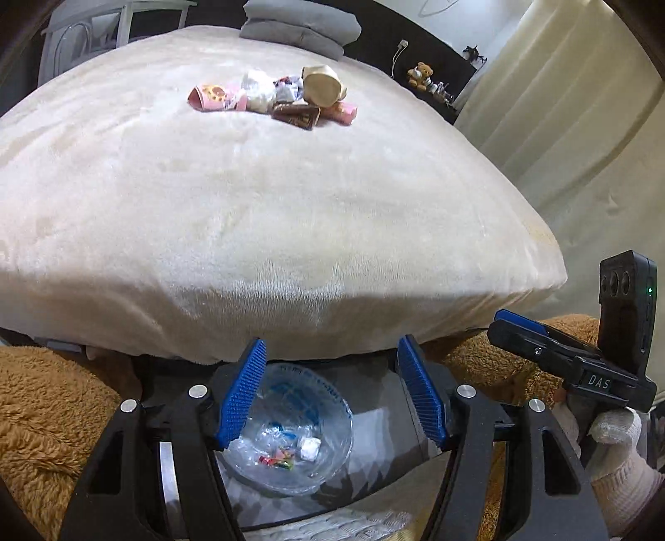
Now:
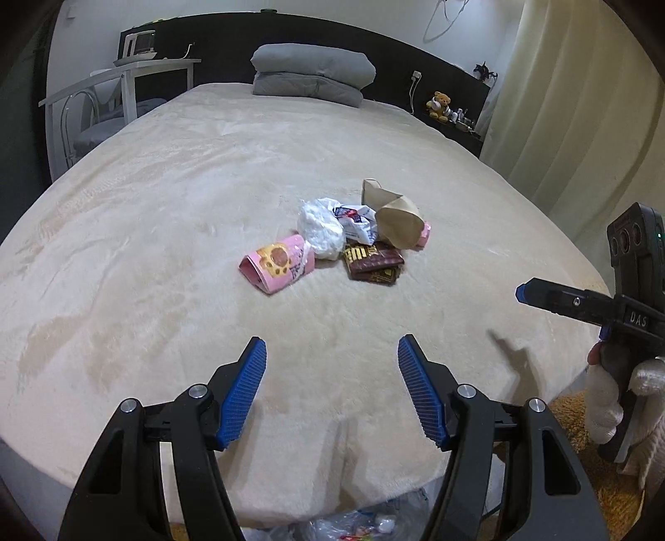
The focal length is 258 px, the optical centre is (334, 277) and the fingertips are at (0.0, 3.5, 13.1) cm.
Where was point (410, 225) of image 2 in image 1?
[330, 88]
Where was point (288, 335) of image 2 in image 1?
[207, 129]
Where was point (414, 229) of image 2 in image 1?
[333, 91]
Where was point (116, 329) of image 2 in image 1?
[84, 122]
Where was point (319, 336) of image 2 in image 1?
[233, 135]
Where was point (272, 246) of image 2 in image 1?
[215, 86]
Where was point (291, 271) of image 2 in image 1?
[224, 101]
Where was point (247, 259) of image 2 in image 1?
[195, 89]
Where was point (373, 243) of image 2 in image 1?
[297, 100]
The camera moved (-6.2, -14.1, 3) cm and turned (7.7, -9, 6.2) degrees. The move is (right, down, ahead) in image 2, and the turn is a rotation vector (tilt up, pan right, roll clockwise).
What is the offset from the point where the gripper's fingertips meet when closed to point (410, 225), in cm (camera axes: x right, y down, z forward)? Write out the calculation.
In image 1: (330, 88)
Lens distortion: too large to triangulate
Estimated depth ≈ 24.2 cm
Right of the camera ≈ 7.5 cm
Down from the camera ≈ -5.1 cm
From the fingertips = (right, down, depth) - fingertips = (7.5, -5.1, 24.2) - (0.0, 3.5, 13.1) = (7.5, -8.6, 11.1) cm
Between the fingers? no
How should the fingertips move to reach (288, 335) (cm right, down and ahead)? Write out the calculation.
In image 1: (207, 129)
Lens distortion: too large to triangulate
Estimated depth ≈ 19.0 cm
Right of the camera ≈ -3.5 cm
Down from the camera ≈ 4.4 cm
From the fingertips = (right, down, depth) - fingertips = (-3.5, 4.4, 19.0) - (0.0, 3.5, 13.1) = (-3.5, 0.9, 5.9) cm
Between the fingers? no
